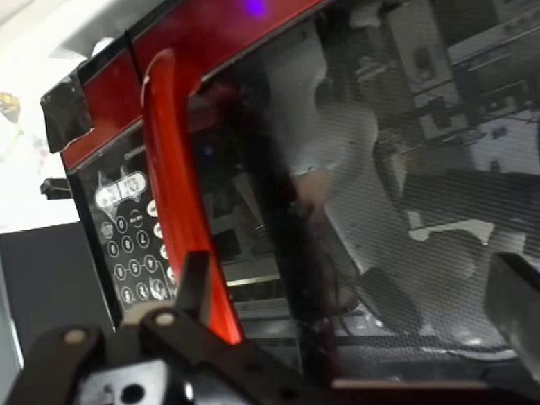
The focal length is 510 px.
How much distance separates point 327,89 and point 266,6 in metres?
0.045

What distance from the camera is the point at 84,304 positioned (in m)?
1.490

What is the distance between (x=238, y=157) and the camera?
249mm

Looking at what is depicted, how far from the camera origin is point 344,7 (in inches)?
8.04

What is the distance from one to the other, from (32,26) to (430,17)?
0.230m

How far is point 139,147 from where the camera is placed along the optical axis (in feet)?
0.966

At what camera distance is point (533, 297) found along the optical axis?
13.5 centimetres

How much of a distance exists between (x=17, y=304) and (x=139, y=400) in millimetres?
1430

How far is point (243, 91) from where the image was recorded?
23.9 centimetres

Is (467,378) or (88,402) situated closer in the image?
(88,402)

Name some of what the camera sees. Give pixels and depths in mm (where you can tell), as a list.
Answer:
- keypad panel (125, 248): 315 mm
- red handle (181, 178)

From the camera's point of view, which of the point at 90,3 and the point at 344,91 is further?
the point at 90,3

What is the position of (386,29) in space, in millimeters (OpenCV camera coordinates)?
(45, -67, 199)

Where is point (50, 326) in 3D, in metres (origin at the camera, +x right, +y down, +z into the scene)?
(-0.619, 0.352, 1.421)

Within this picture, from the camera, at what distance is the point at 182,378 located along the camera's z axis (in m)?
0.101

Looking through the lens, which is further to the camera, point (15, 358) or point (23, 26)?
point (15, 358)

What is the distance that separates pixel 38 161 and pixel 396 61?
88.7 centimetres

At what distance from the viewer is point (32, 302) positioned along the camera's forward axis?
1390 millimetres
